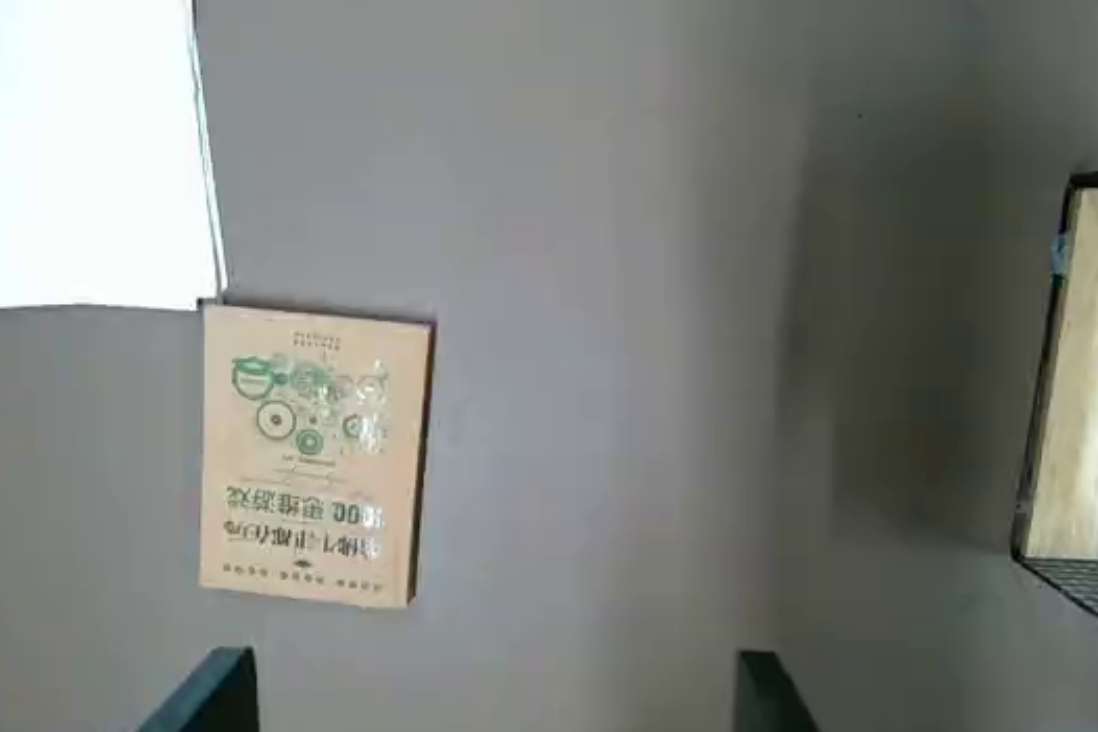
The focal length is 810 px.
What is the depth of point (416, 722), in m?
0.69
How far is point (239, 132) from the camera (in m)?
0.60
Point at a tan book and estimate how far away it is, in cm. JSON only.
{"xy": [312, 397], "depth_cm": 62.5}
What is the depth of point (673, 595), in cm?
66.3
